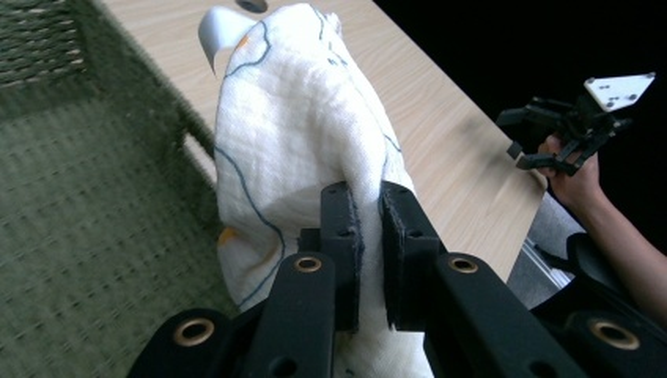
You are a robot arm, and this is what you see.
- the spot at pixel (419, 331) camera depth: 3.2 inches
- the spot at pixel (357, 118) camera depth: 3.9 inches
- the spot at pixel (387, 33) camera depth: 23.8 inches
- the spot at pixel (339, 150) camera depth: 4.1 inches
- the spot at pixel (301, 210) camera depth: 4.8 inches
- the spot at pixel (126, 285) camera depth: 10.1 inches
